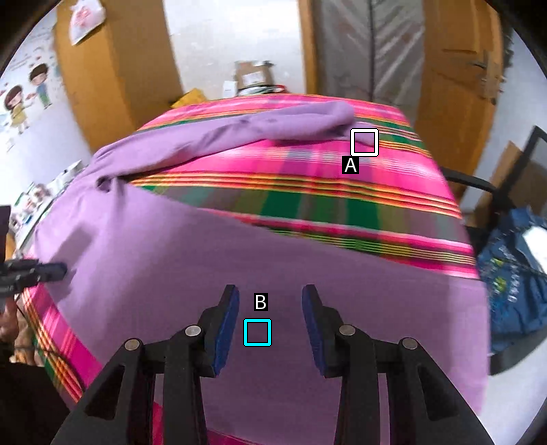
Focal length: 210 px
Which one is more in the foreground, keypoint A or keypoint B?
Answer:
Depth-wise, of keypoint A and keypoint B, the nearer is keypoint B.
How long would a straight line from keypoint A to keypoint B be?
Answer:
The 3D distance between keypoint A and keypoint B comes to 281 mm.
